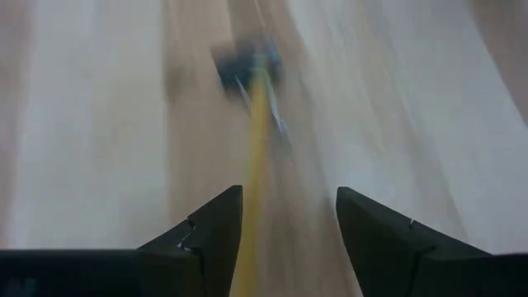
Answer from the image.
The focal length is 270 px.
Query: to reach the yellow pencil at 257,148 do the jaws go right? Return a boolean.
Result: False
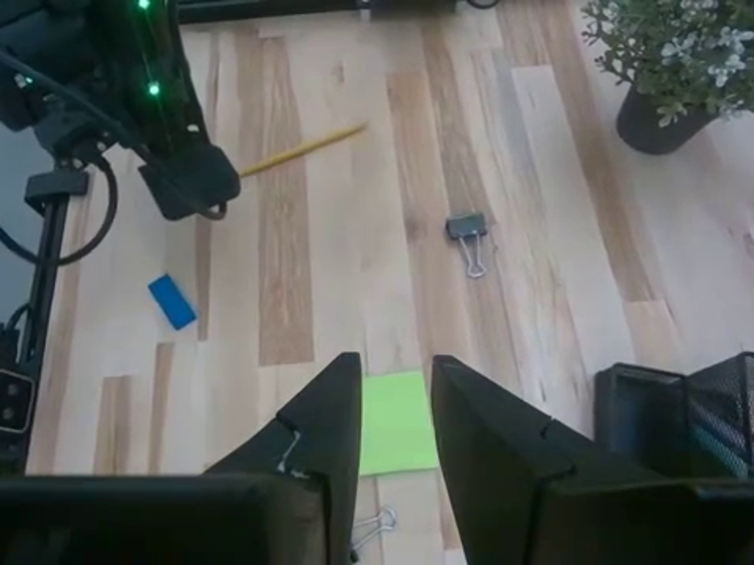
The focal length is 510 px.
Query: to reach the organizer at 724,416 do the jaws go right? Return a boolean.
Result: True
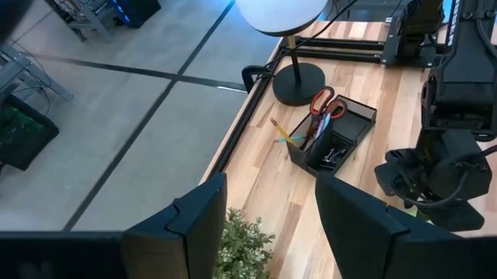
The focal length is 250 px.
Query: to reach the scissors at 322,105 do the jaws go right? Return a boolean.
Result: True
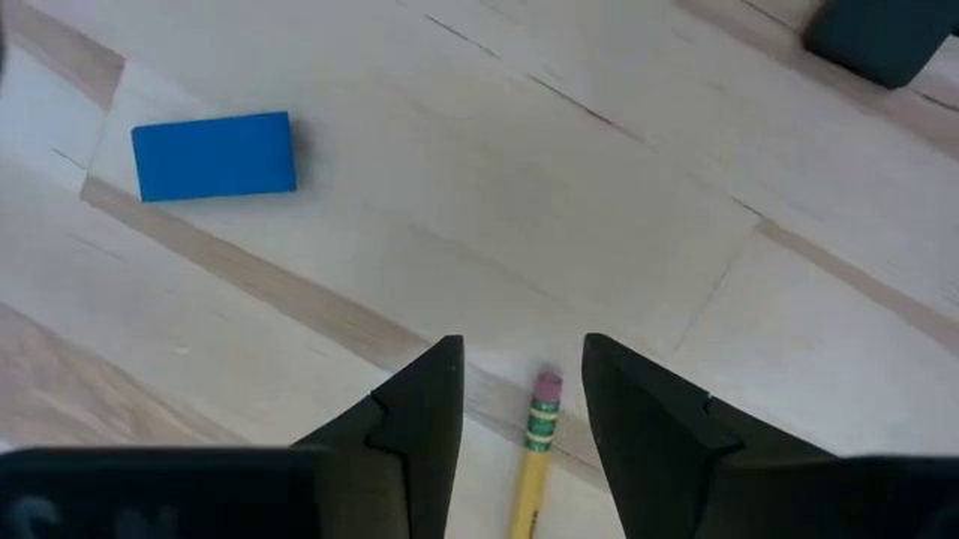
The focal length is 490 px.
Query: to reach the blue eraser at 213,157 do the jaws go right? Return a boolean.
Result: False
